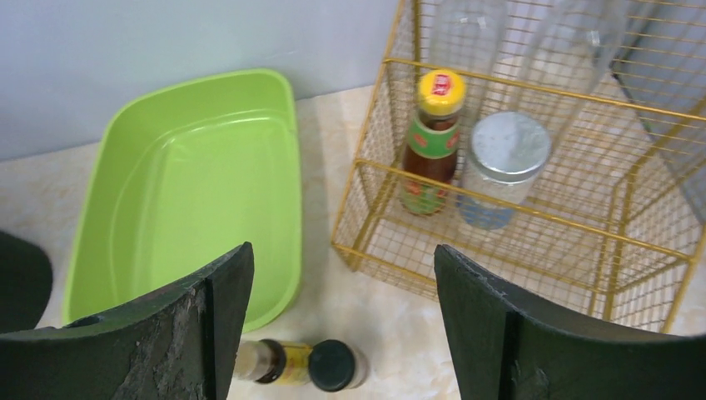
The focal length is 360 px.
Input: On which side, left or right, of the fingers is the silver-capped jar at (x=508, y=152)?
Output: Right.
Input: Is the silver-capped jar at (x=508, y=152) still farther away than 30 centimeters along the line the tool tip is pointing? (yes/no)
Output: No.
